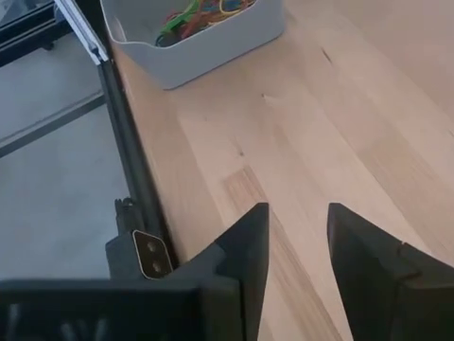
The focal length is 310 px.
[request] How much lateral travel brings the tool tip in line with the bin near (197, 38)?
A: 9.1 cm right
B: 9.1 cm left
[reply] B: 9.1 cm left
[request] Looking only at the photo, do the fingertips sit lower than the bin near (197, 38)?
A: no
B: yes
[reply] B: yes
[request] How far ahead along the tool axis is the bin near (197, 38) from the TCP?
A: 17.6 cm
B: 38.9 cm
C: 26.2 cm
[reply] C: 26.2 cm
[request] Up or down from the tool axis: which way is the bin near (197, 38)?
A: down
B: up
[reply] B: up
